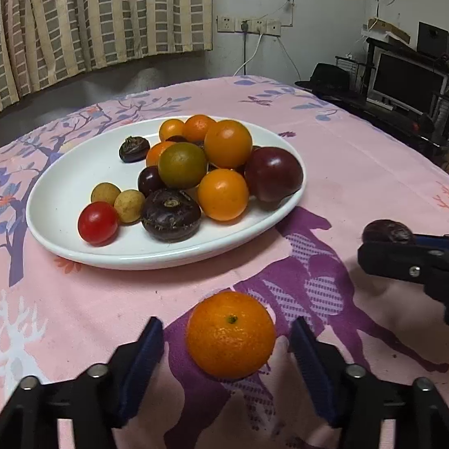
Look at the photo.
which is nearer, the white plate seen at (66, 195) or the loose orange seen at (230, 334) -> The loose orange
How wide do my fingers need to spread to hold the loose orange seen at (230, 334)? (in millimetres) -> About 43 millimetres
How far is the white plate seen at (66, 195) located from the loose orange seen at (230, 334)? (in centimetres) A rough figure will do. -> About 22 centimetres
